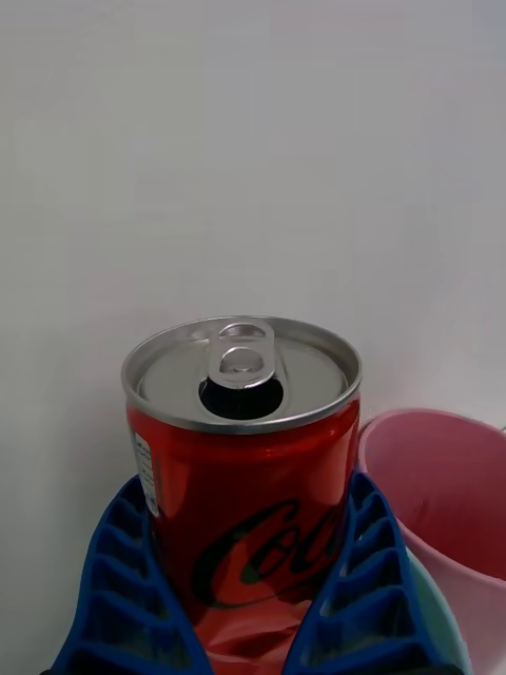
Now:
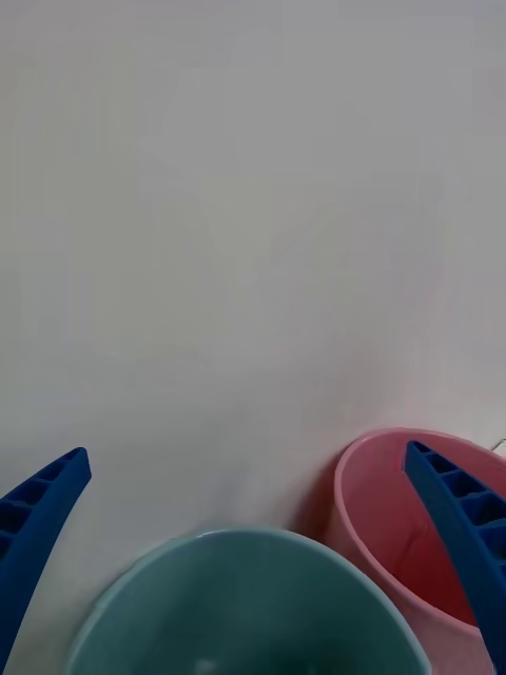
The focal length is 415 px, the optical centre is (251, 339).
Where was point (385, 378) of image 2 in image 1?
[405, 360]
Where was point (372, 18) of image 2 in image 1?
[411, 24]
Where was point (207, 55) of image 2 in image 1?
[266, 66]
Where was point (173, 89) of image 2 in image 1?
[236, 98]
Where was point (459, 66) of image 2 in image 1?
[487, 65]
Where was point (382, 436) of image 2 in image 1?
[400, 415]
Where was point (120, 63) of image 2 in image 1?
[194, 77]
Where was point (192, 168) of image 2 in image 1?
[248, 168]
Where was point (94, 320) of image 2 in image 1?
[161, 305]
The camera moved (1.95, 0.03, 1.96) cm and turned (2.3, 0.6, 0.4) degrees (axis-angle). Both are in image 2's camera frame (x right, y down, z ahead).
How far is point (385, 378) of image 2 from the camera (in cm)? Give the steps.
In image 1: (405, 360)
Lens distortion: small
Corrected for the turn = (405, 360) rotated by (-2.3, -0.6, -0.4) degrees = (401, 376)
Parallax in x = 401 - 385 = 16 px
Pixels from centre = 401 - 251 = 150 px
Depth = (focal length * move right - pixels from centre * move ahead) / parallax = (415 * 1.95 - 150 * 1.96) / 16 = (809.25 - 294) / 16 = 515.25 / 16 = 32.2 cm
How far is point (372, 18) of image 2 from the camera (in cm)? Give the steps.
In image 1: (411, 24)
Lens distortion: small
Corrected for the turn = (411, 24) rotated by (-2.3, -0.6, -0.4) degrees = (399, 50)
Parallax in y = 50 - 18 = 32 px
Pixels from centre = 50 - 339 = -289 px
Depth = (focal length * move down - pixels from centre * move ahead) / parallax = (415 * 0.03 - (-289) * 1.96) / 32 = (12.45 - (-566.44)) / 32 = 578.89 / 32 = 18.1 cm
